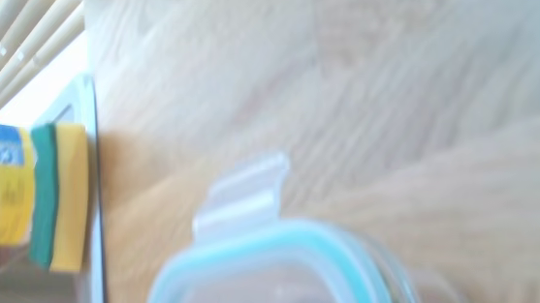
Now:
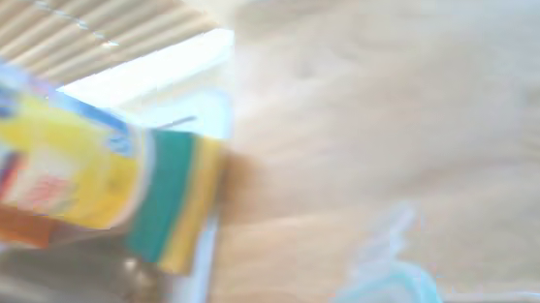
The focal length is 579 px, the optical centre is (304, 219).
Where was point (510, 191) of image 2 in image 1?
[320, 95]
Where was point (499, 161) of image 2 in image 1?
[307, 64]
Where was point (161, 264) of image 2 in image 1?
[52, 266]
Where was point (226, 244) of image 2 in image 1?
[113, 228]
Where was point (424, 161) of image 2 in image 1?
[247, 87]
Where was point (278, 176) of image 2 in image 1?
[141, 144]
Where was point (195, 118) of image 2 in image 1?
[71, 105]
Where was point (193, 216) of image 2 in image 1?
[76, 207]
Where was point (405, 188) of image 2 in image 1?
[237, 122]
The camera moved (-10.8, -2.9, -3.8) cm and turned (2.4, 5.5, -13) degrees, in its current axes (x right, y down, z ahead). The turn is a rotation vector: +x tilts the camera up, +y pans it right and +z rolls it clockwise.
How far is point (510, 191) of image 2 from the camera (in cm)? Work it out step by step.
Match in image 1: (320, 95)
Lens distortion: small
Corrected for the turn = (320, 95) rotated by (-2.4, -5.5, 13) degrees = (289, 120)
Disparity in x = 289 - 510 = -221 px
Pixels from centre = 289 - 304 = -15 px
Depth = (focal length * move right - pixels from centre * move ahead) / disparity = (579 * (-10.8) - (-15) * (-3.8)) / (-221) = (-6253.2 - 57) / (-221) = -6310.2 / (-221) = 28.6 cm
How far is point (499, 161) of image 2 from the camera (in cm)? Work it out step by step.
Match in image 1: (307, 64)
Lens distortion: small
Corrected for the turn = (307, 64) rotated by (-2.4, -5.5, 13) degrees = (284, 88)
Disparity in x = 284 - 499 = -215 px
Pixels from centre = 284 - 304 = -20 px
Depth = (focal length * move right - pixels from centre * move ahead) / disparity = (579 * (-10.8) - (-20) * (-3.8)) / (-215) = (-6253.2 - 76) / (-215) = -6329.2 / (-215) = 29.4 cm
